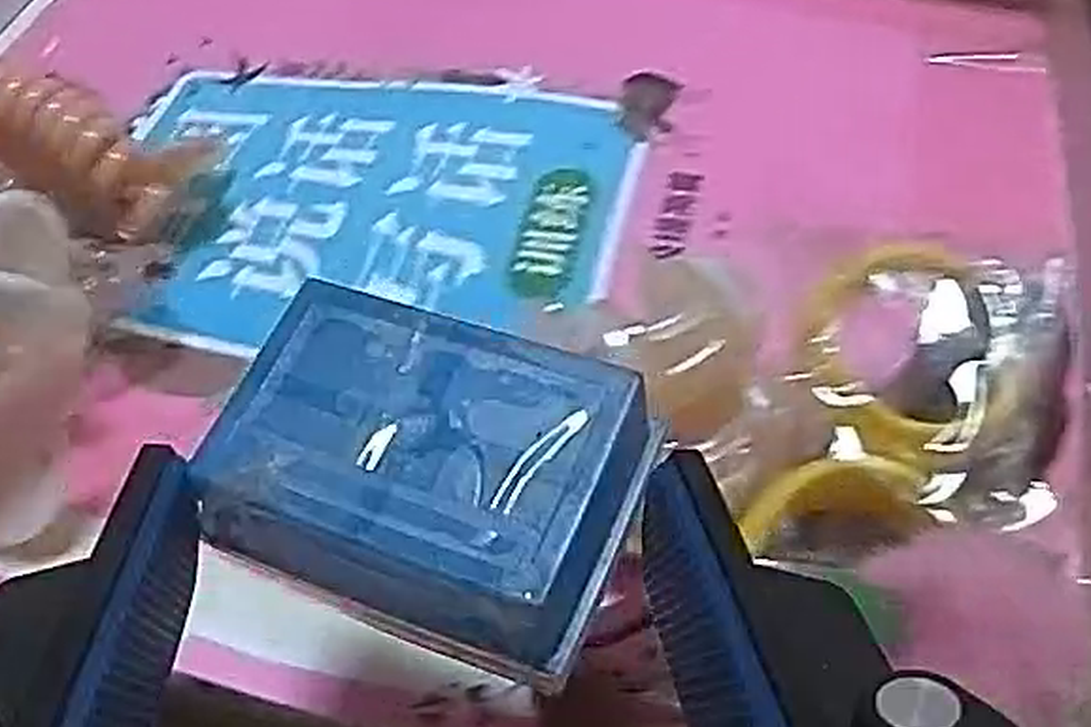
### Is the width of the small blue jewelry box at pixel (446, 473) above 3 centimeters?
yep

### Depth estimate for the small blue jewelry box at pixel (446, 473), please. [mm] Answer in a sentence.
The estimated depth of the small blue jewelry box at pixel (446, 473) from the camera is 111 millimeters.

